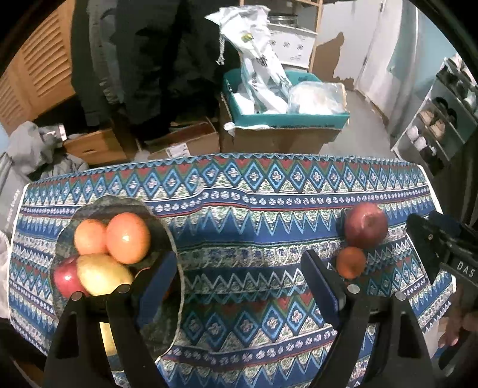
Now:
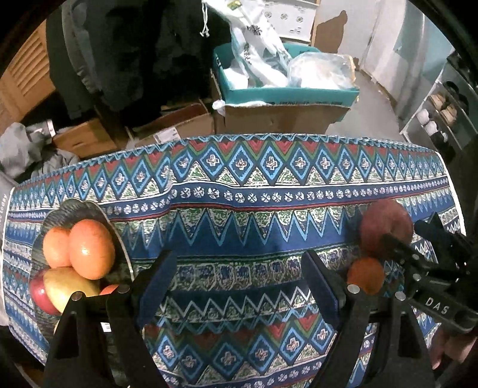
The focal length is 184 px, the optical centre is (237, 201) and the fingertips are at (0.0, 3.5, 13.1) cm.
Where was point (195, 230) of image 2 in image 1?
[222, 222]
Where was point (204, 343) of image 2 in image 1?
[228, 311]
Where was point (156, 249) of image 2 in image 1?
[187, 239]
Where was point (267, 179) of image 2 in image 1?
[273, 188]
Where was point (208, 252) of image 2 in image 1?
[232, 239]
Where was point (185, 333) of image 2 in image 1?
[212, 303]
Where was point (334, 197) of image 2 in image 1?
[324, 202]
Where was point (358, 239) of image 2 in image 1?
[343, 235]
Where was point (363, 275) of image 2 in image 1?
[349, 261]
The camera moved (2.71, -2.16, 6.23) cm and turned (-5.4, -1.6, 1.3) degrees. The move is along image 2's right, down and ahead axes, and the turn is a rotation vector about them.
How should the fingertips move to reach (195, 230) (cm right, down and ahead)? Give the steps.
Match in image 1: (222, 222)
Lens distortion: small
Corrected for the turn = (222, 222) rotated by (5.4, 1.6, -1.3) degrees = (228, 205)
Disparity in x = 228 - 195 = 33 px
Pixels from centre = 228 - 237 = -9 px
Depth = (focal length × move right - pixels from centre × move ahead) / disparity = (184 × 2.71 - (-9) × 6.23) / 33 = (498.64 - (-56.07)) / 33 = 554.71 / 33 = 16.8 cm
Right of the camera ≈ -4.0 cm
Down from the camera ≈ 2.7 cm
From the fingertips = (right, down, depth) - fingertips = (-4.0, 2.7, 16.8) - (0.0, 3.5, 13.1) = (-4.0, -0.8, 3.7) cm
Would closing now pinch that exact spot? no
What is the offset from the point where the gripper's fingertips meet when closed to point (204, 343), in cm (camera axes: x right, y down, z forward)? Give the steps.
Match in image 1: (228, 311)
Lens distortion: too large to triangulate
Depth by eye ≈ 12.6 cm
Right of the camera ≈ -2.9 cm
Down from the camera ≈ 12.8 cm
From the fingertips = (right, down, depth) - fingertips = (-2.9, 12.8, 12.6) - (0.0, 3.5, 13.1) = (-2.9, 9.3, -0.5) cm
Would closing now pinch that exact spot? no
